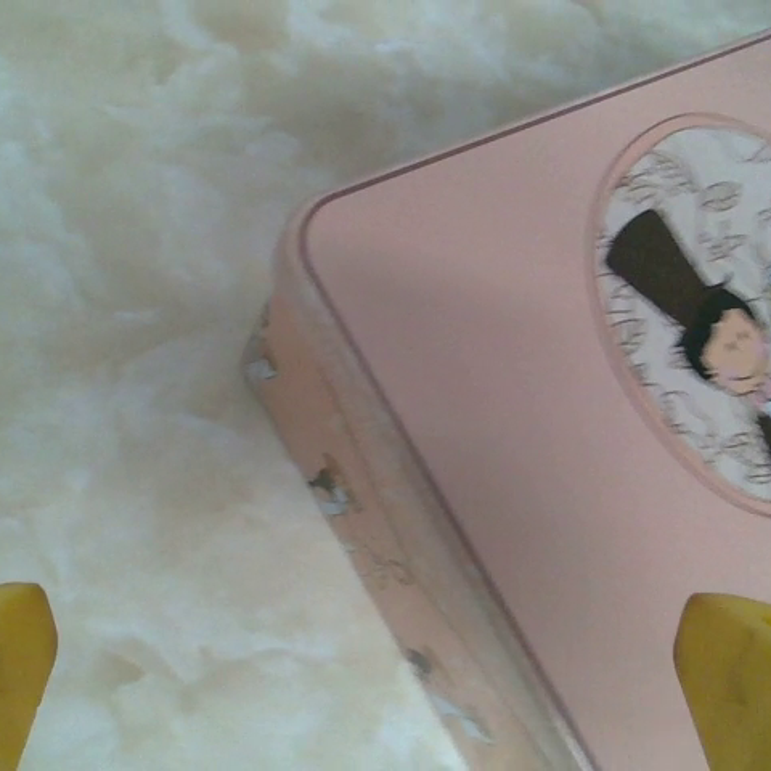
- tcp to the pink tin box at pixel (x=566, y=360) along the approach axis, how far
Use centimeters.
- 6.8 centimeters.
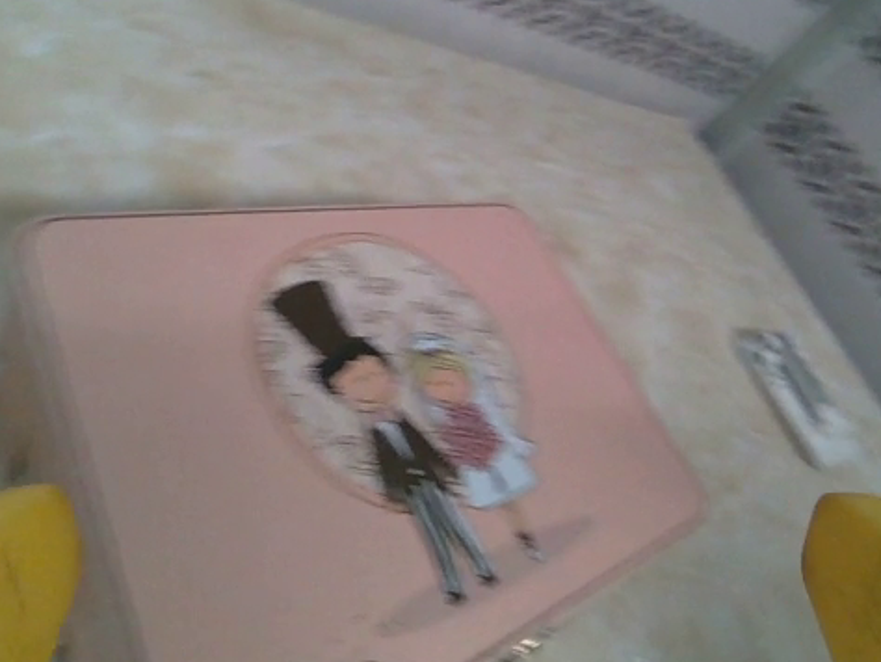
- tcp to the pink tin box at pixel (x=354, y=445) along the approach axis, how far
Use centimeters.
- 12.0 centimeters.
